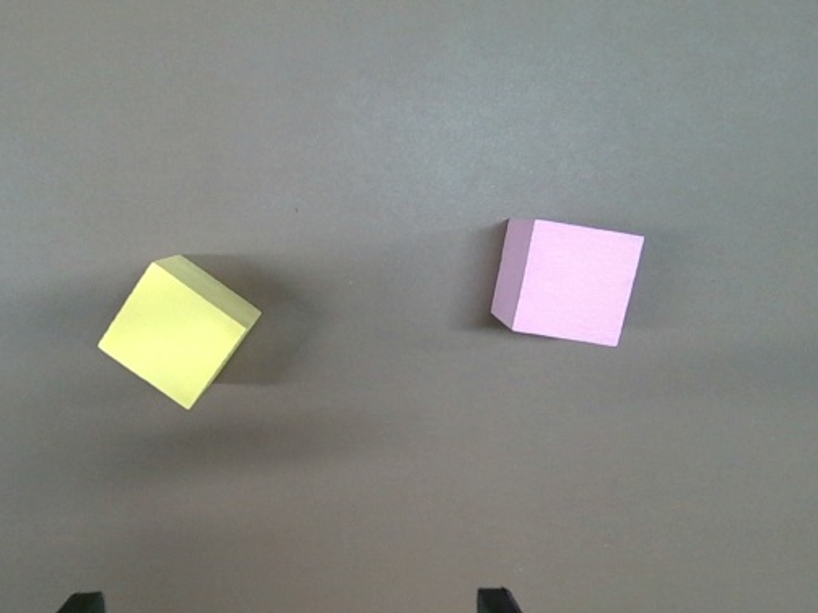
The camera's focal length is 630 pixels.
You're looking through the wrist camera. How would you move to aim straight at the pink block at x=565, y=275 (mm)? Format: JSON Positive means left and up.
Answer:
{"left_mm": -134, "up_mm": 89}
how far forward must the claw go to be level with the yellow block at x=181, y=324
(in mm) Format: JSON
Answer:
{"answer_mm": 194}
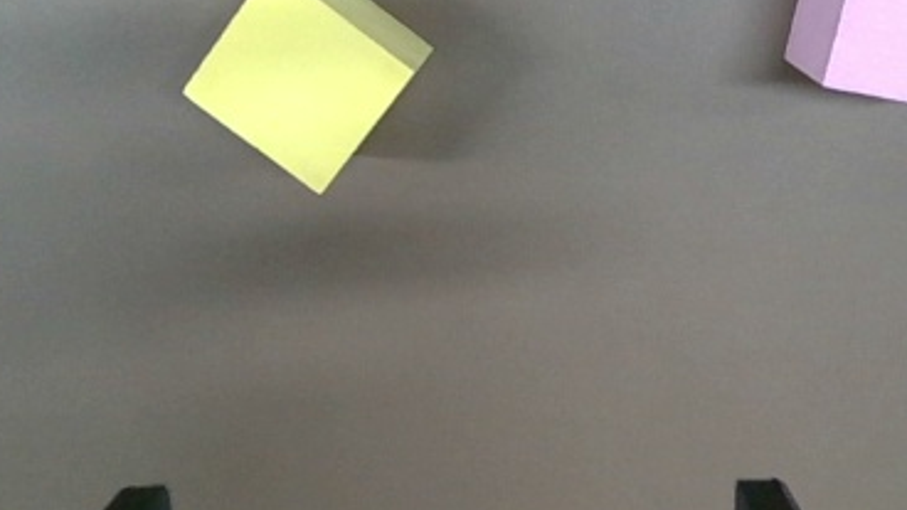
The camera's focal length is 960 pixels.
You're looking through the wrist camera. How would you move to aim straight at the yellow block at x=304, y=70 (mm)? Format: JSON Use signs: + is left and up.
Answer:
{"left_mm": 65, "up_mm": 66}
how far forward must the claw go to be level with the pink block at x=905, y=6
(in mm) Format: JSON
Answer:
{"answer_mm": 175}
